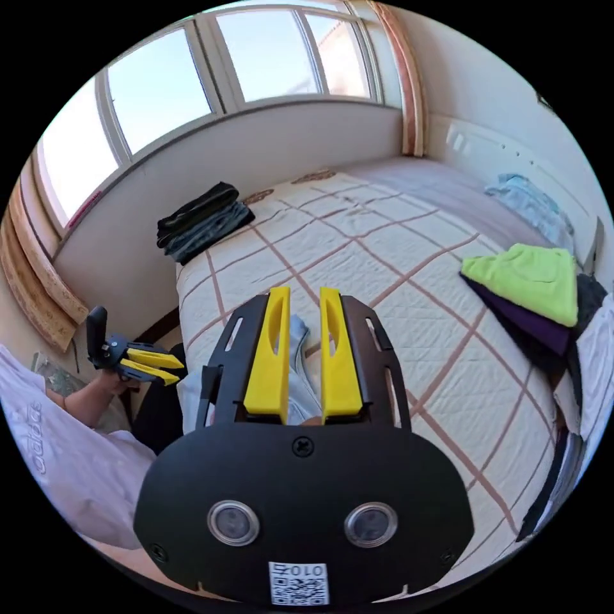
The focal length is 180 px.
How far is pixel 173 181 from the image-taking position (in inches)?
25.23

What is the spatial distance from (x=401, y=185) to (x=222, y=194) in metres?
0.848

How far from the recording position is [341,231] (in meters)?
0.512

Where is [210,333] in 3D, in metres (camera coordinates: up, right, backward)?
(-0.044, -0.228, -0.382)

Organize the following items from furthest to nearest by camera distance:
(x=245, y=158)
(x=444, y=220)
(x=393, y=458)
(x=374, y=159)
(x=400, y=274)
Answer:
1. (x=374, y=159)
2. (x=245, y=158)
3. (x=444, y=220)
4. (x=400, y=274)
5. (x=393, y=458)

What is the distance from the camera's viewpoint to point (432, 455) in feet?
0.129

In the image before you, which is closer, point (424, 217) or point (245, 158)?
point (424, 217)

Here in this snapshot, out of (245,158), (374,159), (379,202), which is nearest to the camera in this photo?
(379,202)

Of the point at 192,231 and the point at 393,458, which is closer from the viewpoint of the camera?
the point at 393,458

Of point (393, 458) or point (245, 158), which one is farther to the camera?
point (245, 158)

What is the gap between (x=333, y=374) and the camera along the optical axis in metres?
0.071

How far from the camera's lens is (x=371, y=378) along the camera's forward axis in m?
0.069

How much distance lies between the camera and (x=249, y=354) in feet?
0.254

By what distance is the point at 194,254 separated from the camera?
1.967 feet

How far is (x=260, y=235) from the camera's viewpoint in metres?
0.588

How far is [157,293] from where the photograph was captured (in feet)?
3.446

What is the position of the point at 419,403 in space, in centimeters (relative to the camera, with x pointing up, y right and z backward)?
(-14.1, 17.7, -23.2)

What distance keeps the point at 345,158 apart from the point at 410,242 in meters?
1.081

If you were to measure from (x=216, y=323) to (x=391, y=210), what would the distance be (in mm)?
687

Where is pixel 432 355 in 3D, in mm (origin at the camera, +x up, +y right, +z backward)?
(-72, 223, -270)

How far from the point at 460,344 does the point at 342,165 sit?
4.448ft

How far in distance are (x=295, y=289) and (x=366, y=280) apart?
0.534 feet

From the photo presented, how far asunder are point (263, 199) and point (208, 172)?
376 mm
